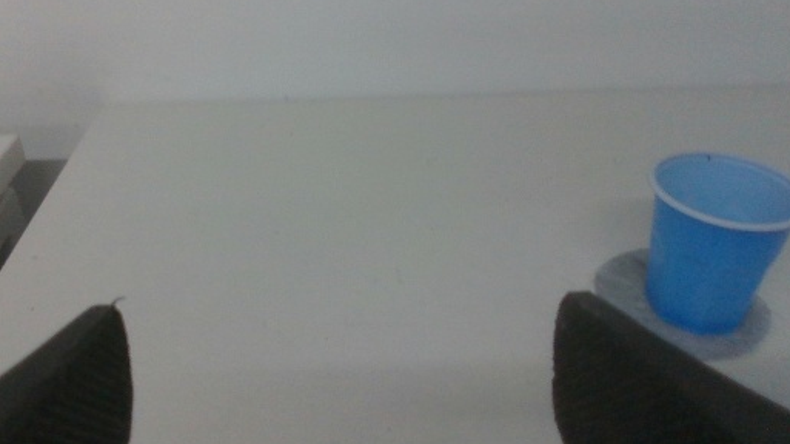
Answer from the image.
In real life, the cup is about nine centimetres long.
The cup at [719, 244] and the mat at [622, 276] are nine centimetres apart.
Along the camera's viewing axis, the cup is thirty-two centimetres out.
